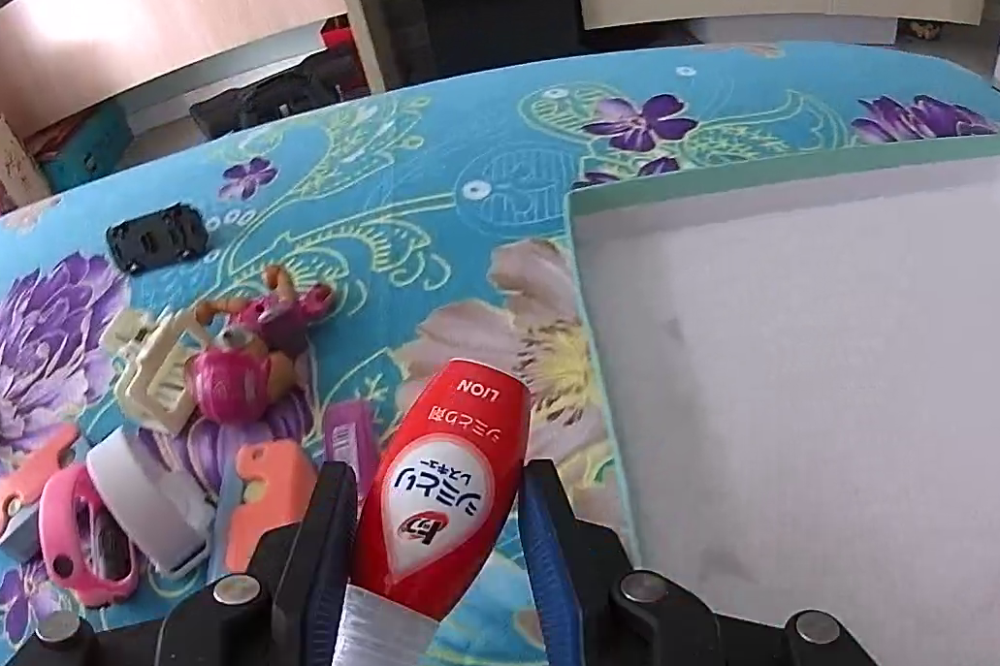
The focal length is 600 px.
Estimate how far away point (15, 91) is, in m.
1.298
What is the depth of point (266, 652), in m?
0.068
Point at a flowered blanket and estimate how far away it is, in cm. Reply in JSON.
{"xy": [420, 199], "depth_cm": 31.3}
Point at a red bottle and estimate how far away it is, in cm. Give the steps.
Location: (446, 479)
Edges: (360, 519), (483, 562)
Apparent size = √((483 - 360)² + (562 - 519)²) = 130 px
Actual size ≈ 2.4 cm
Depth = focal length · actual size / apparent size = 600 · 2.4 / 130 = 11.1 cm
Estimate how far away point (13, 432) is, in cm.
27.3
